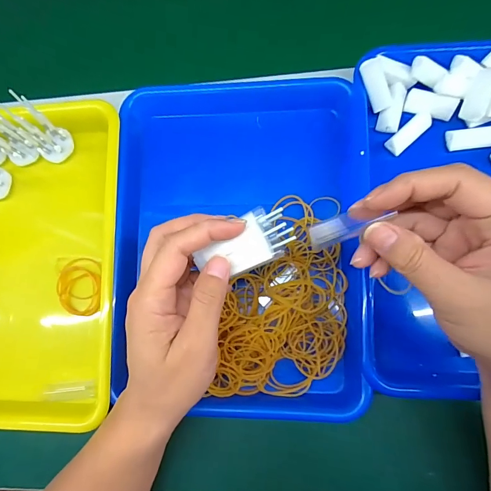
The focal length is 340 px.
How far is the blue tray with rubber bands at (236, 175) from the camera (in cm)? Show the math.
Edge pixels: (240, 84), (240, 417)
Physical size ≈ 34.3 cm
Apparent size = 417 - 84 = 333 px
Distance = focal length * physical size / apparent size = 340 * 34.3 / 333 = 35.0 cm
